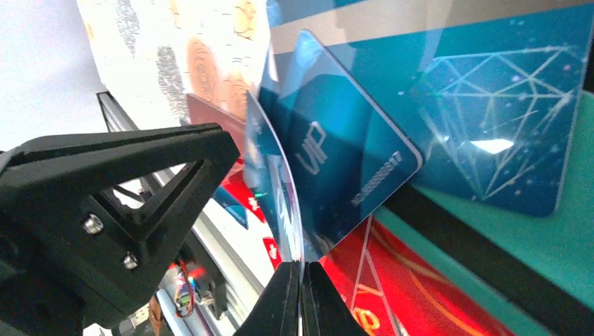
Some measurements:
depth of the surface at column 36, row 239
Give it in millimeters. about 92 mm
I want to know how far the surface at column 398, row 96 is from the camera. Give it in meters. about 0.074 m
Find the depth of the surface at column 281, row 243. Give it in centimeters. about 14.0 cm
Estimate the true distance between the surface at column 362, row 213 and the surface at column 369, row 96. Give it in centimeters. about 3.8 cm
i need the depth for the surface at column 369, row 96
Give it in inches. about 3.2 in
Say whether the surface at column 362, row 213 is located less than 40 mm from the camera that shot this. no
